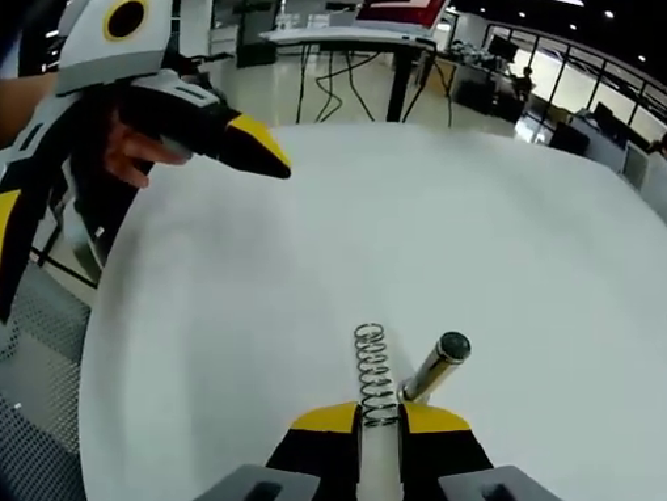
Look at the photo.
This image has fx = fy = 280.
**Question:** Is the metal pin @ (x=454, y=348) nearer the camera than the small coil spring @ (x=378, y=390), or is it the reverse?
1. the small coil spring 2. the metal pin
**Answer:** 2

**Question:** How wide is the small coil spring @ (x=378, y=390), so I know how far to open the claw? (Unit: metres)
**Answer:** 0.016 metres

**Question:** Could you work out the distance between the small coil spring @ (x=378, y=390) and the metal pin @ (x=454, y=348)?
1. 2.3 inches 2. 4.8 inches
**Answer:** 1

